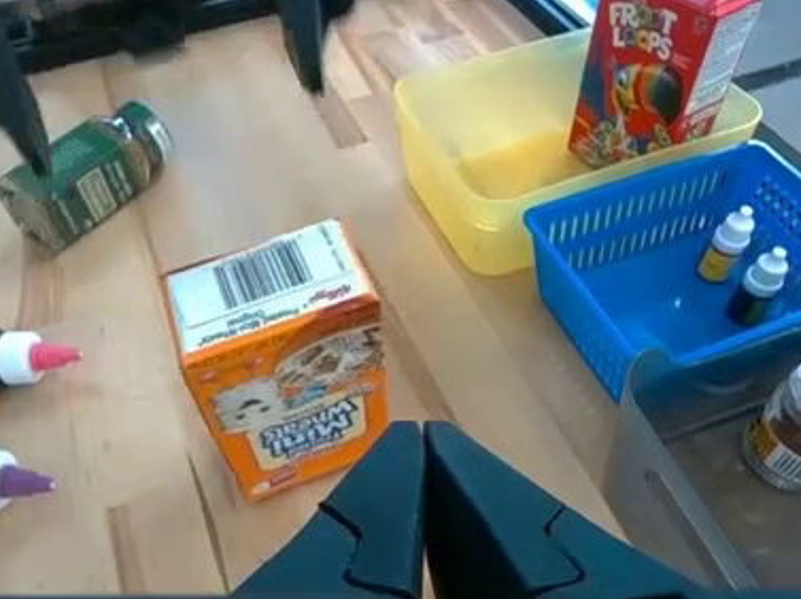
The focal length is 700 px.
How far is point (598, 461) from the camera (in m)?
0.334
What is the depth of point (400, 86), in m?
0.416
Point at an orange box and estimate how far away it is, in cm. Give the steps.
Pixel: (281, 383)
Edge pixels: (192, 394), (381, 323)
Size in the image = √((381 - 192)² + (394 - 323)²) = 202 px
True size ≈ 7.0 cm
Distance = focal length × true size / size in the image = 700 × 7.0 / 202 = 24.3 cm
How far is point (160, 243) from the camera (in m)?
0.440
